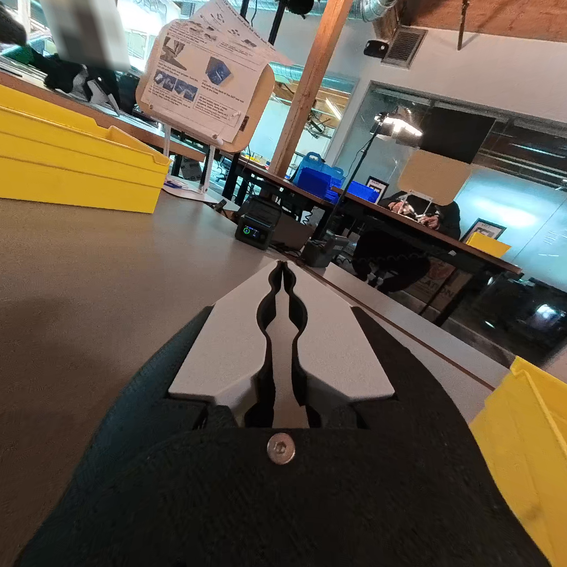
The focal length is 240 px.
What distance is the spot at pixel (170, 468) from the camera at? 4.7 cm
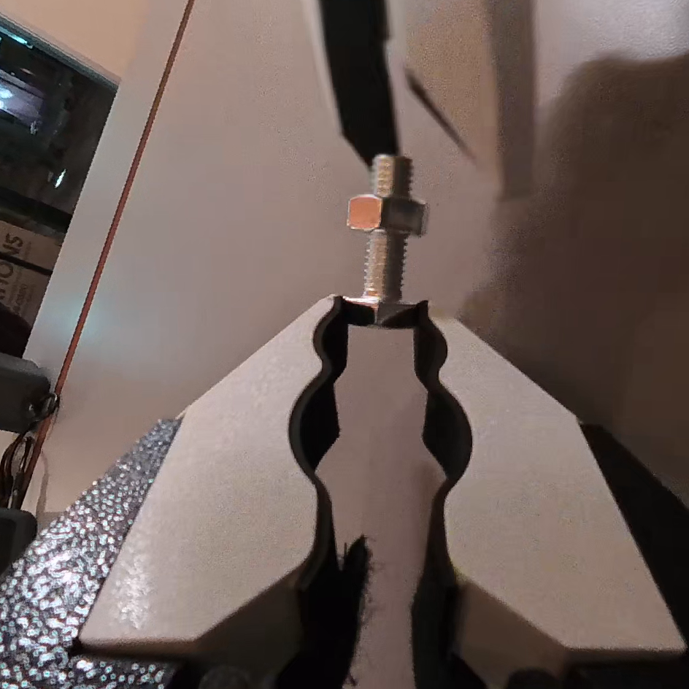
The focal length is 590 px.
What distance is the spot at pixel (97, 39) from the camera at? 387.8 cm
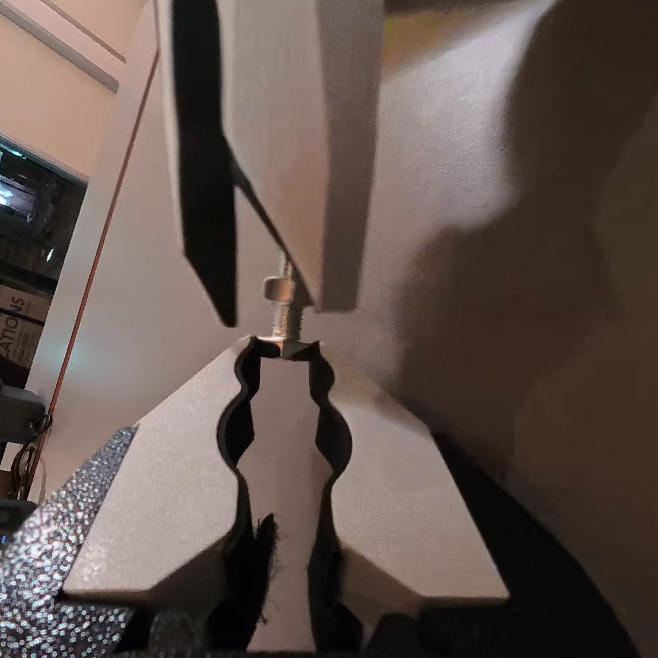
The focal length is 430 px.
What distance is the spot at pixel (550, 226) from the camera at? 12.6 cm
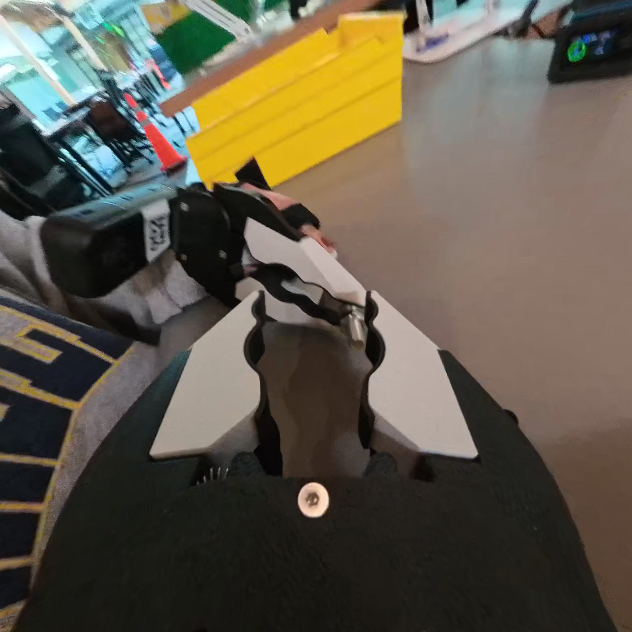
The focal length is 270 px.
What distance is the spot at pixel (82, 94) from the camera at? 436.4 cm
